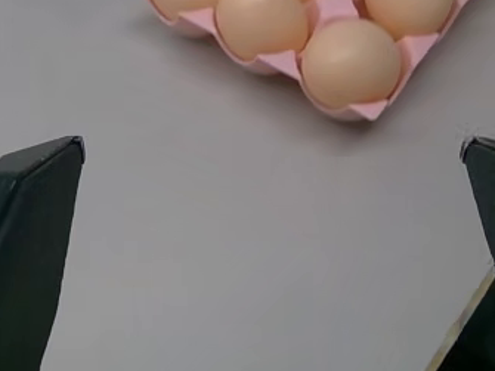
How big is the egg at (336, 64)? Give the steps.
Actual size ≈ 4.1 cm
Endpoints: (302, 72), (399, 52)
Size in the image = sqrt((399 - 302)^2 + (72 - 52)^2) = 99 px
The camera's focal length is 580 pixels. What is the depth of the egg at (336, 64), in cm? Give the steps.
Distance from the camera = focal length * actual size / size in the image = 580 * 4.1 / 99 = 24.0 cm
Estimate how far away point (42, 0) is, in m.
0.31
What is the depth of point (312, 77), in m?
0.24
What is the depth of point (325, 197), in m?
0.23
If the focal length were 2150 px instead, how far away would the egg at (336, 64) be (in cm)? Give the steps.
Distance from the camera = focal length * actual size / size in the image = 2150 * 4.1 / 99 = 89.0 cm
